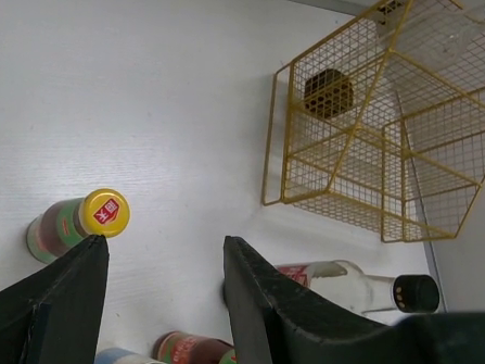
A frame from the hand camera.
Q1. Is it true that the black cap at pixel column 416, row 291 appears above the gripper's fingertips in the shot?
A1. no

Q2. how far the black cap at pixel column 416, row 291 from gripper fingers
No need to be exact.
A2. 27 cm

